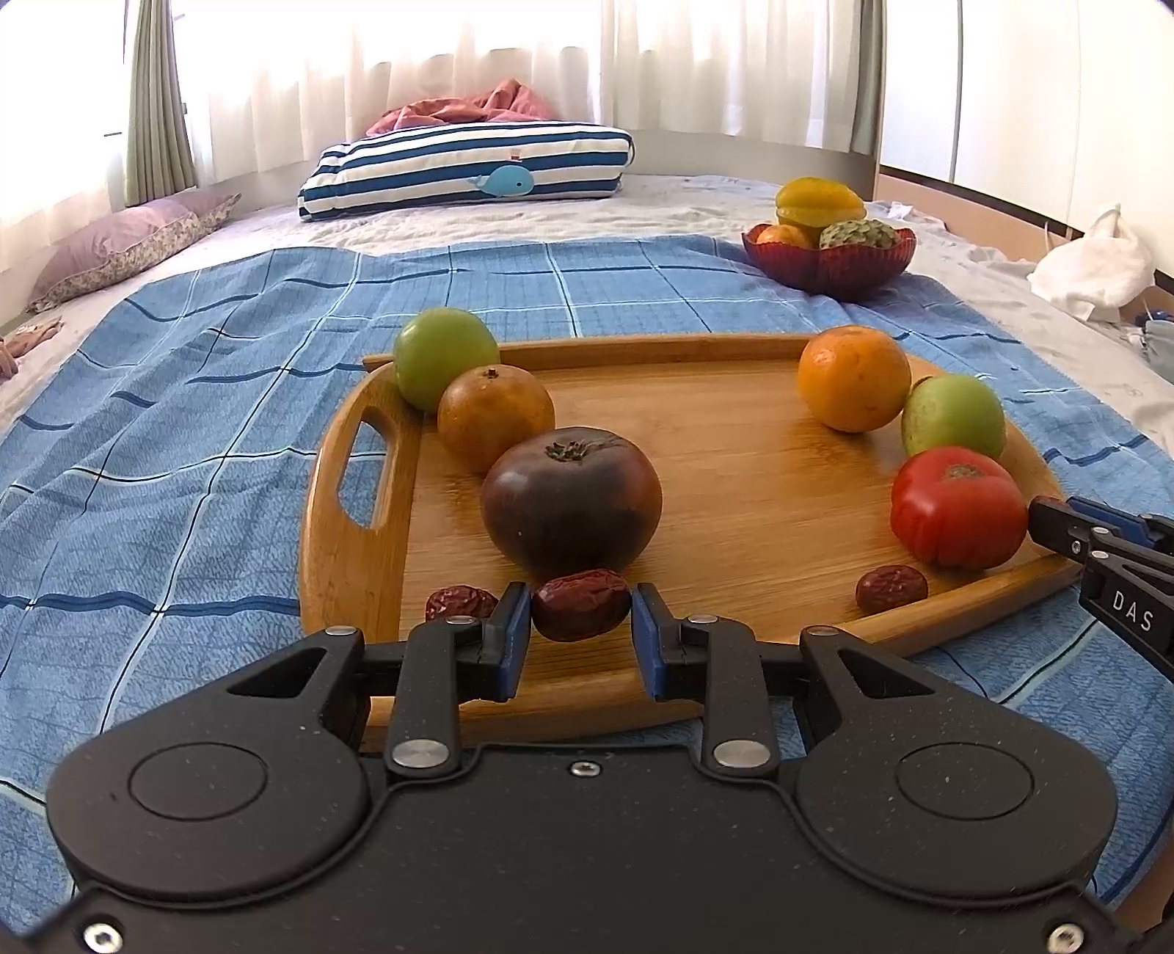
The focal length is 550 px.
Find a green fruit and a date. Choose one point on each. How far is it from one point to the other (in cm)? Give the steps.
Green fruit: at (442, 343), depth ≈ 26.4 cm
Date: at (585, 604), depth ≈ 14.5 cm
Offset in the image plane ≈ 12.2 cm
Depth offset = 26.4 - 14.5 = 11.9 cm
Straight-line distance = √(offset in the image plane² + depth offset²) = √(12.2² + 11.9²) = 17.0 cm
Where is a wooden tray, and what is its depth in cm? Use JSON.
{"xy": [776, 505], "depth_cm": 23.8}
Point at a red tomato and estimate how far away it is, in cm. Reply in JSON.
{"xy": [960, 511], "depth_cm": 18.1}
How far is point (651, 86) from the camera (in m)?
1.35
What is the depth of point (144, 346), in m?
0.41
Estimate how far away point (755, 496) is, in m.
0.24
